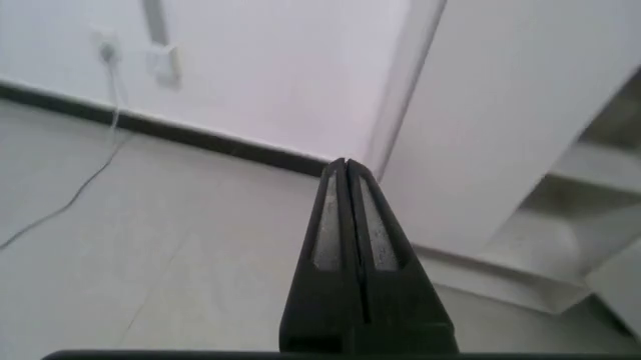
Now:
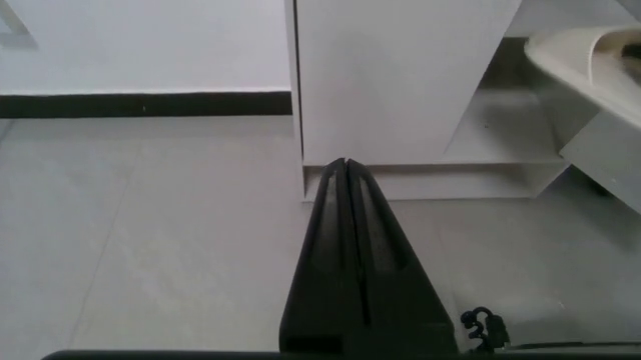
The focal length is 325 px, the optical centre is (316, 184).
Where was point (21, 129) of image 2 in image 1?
[138, 141]
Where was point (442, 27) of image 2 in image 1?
[504, 160]
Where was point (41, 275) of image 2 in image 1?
[124, 262]
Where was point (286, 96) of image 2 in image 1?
hidden
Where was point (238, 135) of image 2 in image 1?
[306, 191]
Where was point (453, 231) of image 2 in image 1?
[475, 325]
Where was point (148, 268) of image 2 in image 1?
[210, 281]
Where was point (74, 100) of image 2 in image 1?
[187, 130]
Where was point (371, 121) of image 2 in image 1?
[430, 211]
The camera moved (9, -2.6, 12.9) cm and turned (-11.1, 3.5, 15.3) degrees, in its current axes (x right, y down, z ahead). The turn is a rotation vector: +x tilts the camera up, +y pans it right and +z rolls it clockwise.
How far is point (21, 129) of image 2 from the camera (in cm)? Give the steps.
Same point in image 1: (138, 141)
Lens distortion: small
Without the rotation = (138, 141) rotated by (11.1, -3.5, -15.3) degrees = (91, 128)
Parallax in x = 91 − 21 = 70 px
Pixels from centre = 91 − 316 = -225 px
Depth = (focal length × move right − pixels from centre × move ahead) / parallax = (325 × 9 − (-225) × 12.9) / 70 = (2925 − (-2902.5)) / 70 = 5827.5 / 70 = 83.2 cm
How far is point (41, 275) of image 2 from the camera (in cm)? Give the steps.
Same point in image 1: (124, 262)
Lens distortion: small
Without the rotation = (124, 262) rotated by (11.1, -3.5, -15.3) degrees = (125, 250)
Parallax in x = 125 − 41 = 84 px
Pixels from centre = 125 − 316 = -191 px
Depth = (focal length × move right − pixels from centre × move ahead) / parallax = (325 × 9 − (-191) × 12.9) / 84 = (2925 − (-2463.9)) / 84 = 5388.9 / 84 = 64.2 cm
